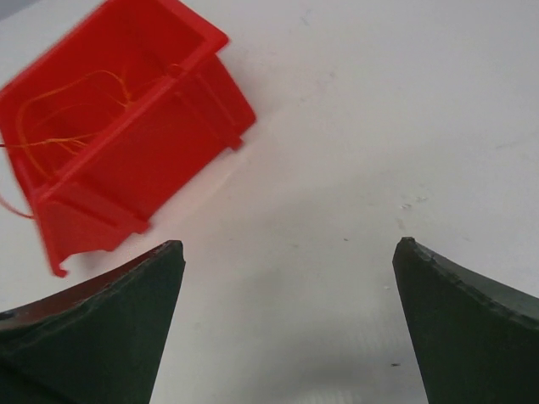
In the gripper's forward direction, the gap from the tips to the red bin @ [92, 159] measures 0.070 metres.
The side of the gripper that the red bin @ [92, 159] is on is the left.
